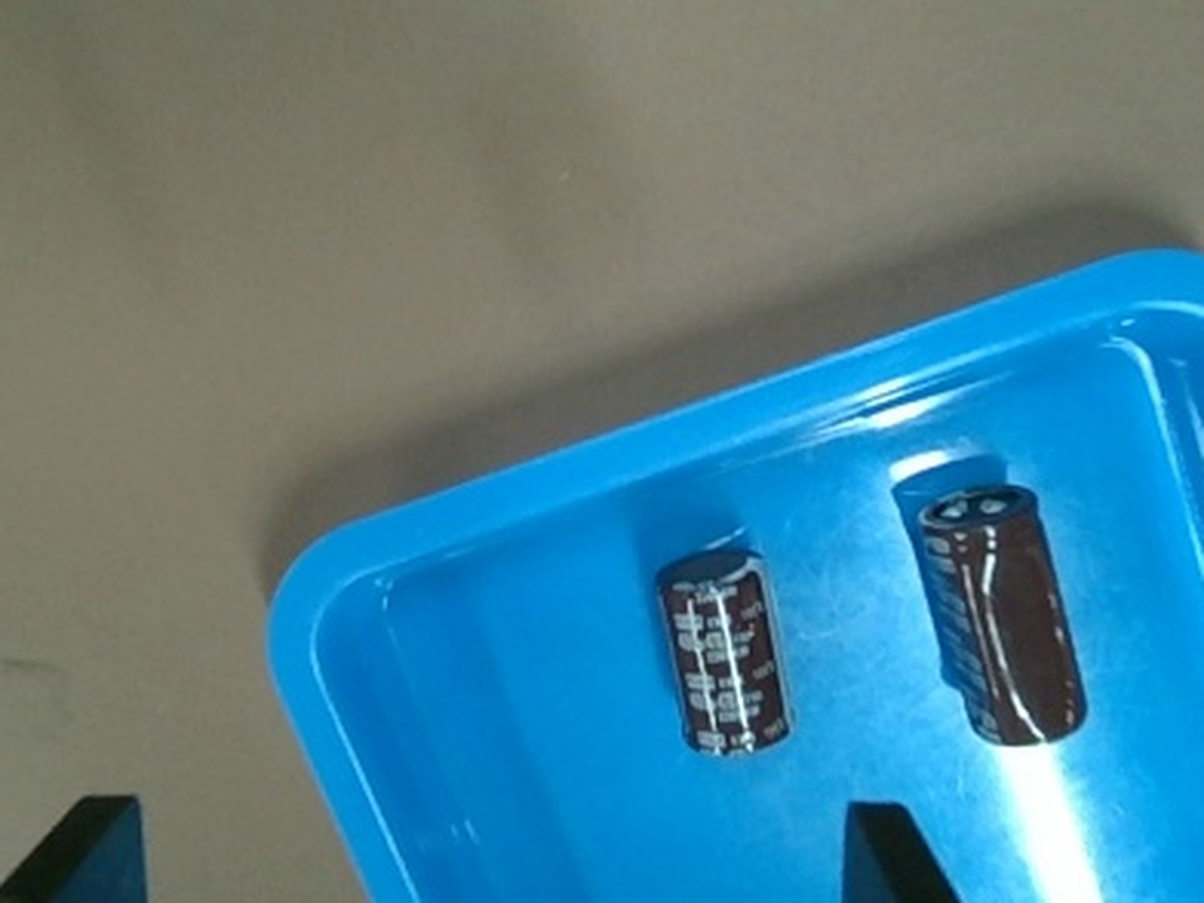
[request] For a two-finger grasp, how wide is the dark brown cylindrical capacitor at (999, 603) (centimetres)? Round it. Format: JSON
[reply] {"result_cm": 3}
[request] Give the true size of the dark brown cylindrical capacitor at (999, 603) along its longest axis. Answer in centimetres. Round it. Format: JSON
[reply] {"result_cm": 7}
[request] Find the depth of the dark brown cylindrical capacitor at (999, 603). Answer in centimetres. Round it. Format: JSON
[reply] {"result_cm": 29}
